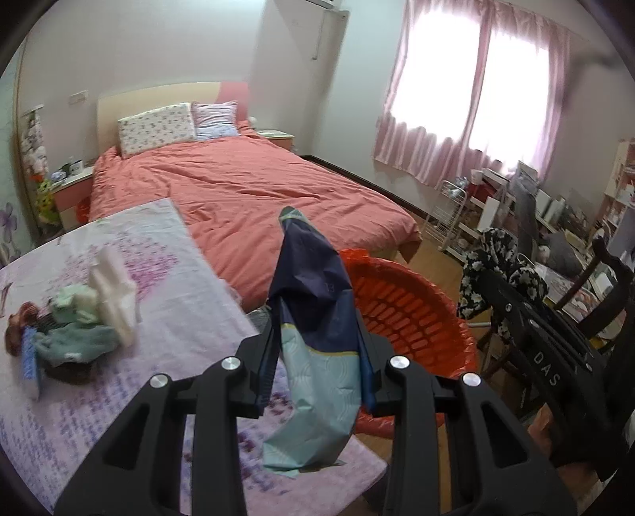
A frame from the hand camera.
How far off is pixel column 243, row 85 from the point near column 167, row 318, in millimetres? -> 2495 mm
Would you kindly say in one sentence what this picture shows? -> The picture shows a black gripper holding a piece of fabric in a bedroom, with a bed, a plastic basket and a cloth-covered surface in view.
Let me know the depth of pixel column 299, row 282. I need it in millimetres. -> 97 mm
farther from camera: the point near column 167, row 318 than pixel column 174, row 130? -> no
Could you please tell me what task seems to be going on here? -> A gripper seems to be picking up and moving a piece of fabric, perhaps to sort or tidy laundry.
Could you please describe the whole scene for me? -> A black gripper holds up a piece of dark blue and pale green fabric in a bedroom, above a surface covered with a white and purple patterned cloth. Some small crumpled fabric items lie on the left of that surface, and a red-orange plastic basket stands beside it. Behind are a bed with coral-pink bedding, a window with pink curtains and a cluttered area of shelves on the right.
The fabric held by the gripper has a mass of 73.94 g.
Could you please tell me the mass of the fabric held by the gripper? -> The fabric held by the gripper has a mass of 73.94 g.
